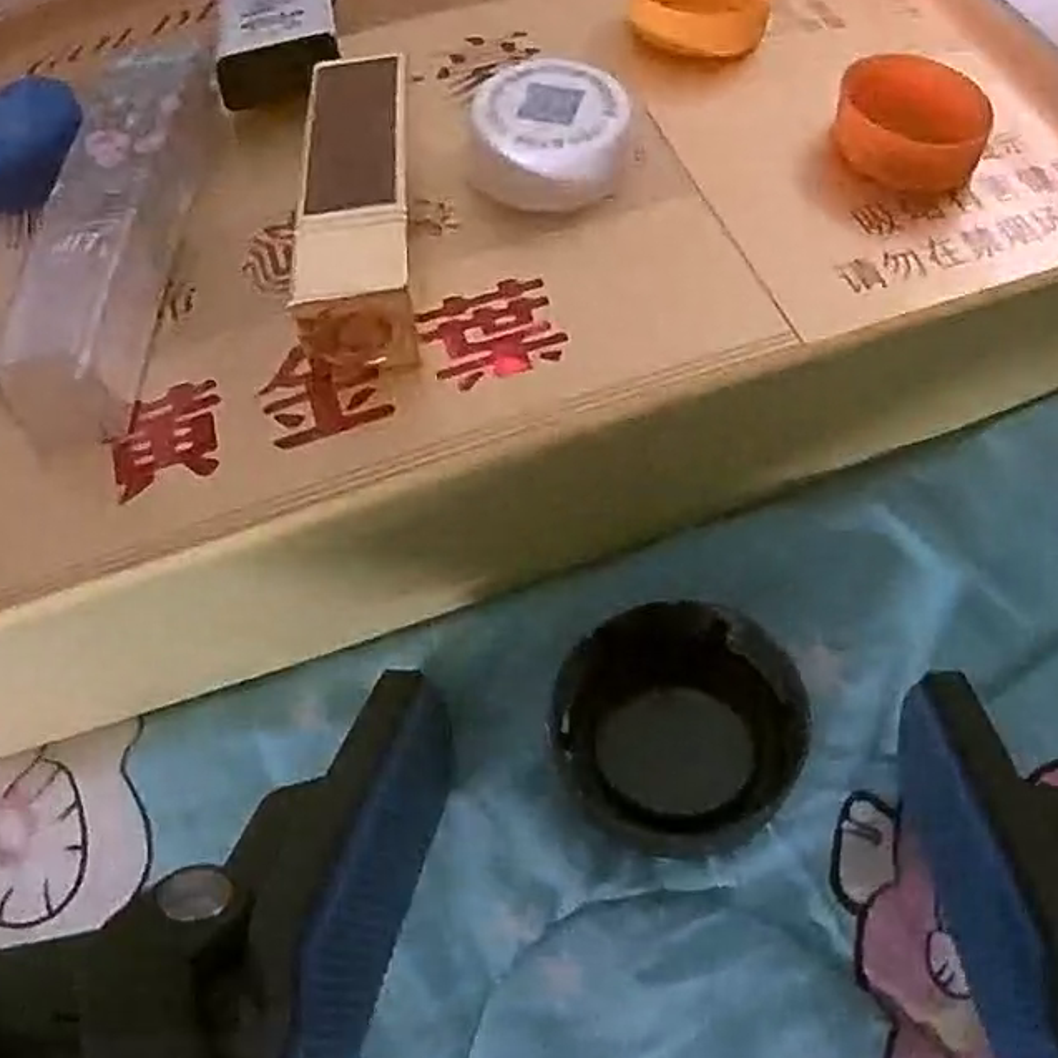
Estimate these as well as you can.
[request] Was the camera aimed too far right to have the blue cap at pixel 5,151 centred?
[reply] yes
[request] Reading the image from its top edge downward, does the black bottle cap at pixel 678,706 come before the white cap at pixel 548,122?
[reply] no
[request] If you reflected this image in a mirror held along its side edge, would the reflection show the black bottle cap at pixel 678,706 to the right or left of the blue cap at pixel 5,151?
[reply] left
